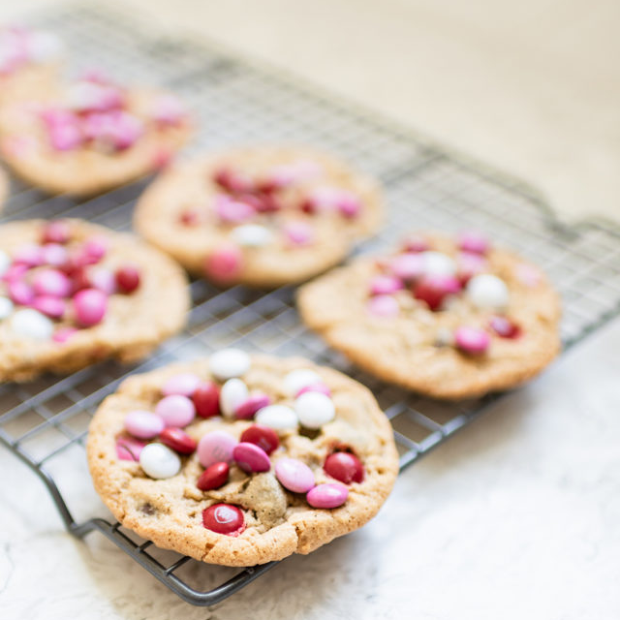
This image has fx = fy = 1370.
Input: From where the camera sits, does the point at [552, 227] lie nearer than the cookie at pixel [242, 455]?
a) Yes
b) No
Output: b)
Input: Work out how far the point at [341, 563] is from the camera's viewpoint.
a) 26.0 cm
b) 15.7 cm
c) 43.1 cm
d) 9.5 cm
Output: c)
Input: What's the distance to the point at [268, 598] from the camera position?
a) 59.8 cm
b) 42.0 cm
Output: b)
